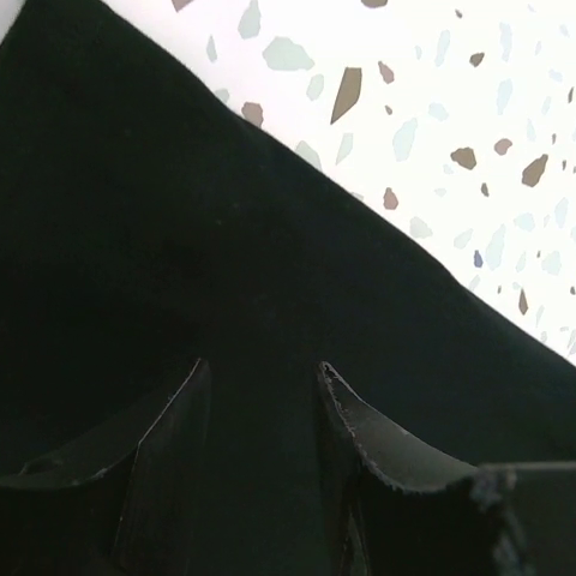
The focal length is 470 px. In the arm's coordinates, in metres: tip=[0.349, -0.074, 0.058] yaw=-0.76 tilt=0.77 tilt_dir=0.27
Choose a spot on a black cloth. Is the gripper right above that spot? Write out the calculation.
Black cloth: pixel (89, 174)
Going straight down, the gripper lands at: (211, 331)
Error right in the picture ≈ -0.042 m
Error up in the picture ≈ 0.060 m
Picture right, in the arm's axes = (cos(yaw), sin(yaw)) = (cos(-0.76), sin(-0.76)) = (0.725, -0.689)
Picture up, in the arm's axes = (-sin(yaw), cos(yaw)) = (0.689, 0.725)
Move = error right * picture right + error up * picture up = -0.042 * (0.725, -0.689) + 0.060 * (0.689, 0.725) = (0.011, 0.072) m
Goal = tip + move = (0.349, -0.074) + (0.011, 0.072) = (0.360, -0.002) m
Distance to move = sqrt(0.011^2 + 0.072^2) = 0.073 m
Lined up (within 0.02 m)? 0.073 >= 0.02, so no
